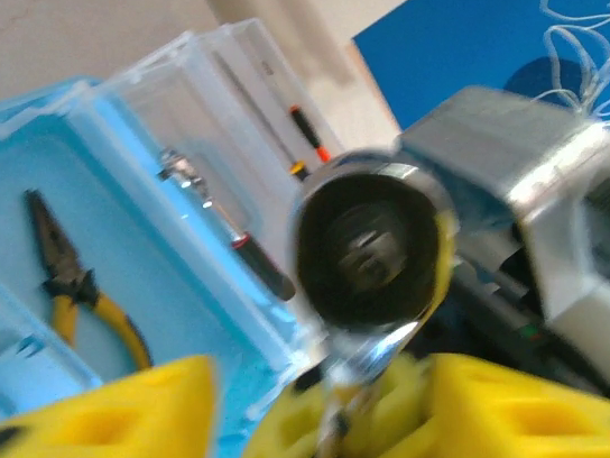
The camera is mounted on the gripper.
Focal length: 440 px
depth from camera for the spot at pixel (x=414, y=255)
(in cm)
Approx. 8.0 cm.

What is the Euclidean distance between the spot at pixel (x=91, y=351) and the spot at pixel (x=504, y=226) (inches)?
Approx. 11.5 in.

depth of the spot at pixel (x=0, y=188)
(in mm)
Approx. 295 mm.

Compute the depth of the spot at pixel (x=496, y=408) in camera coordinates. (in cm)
Approx. 6.8 cm.

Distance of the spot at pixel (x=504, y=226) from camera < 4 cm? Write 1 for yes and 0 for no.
0

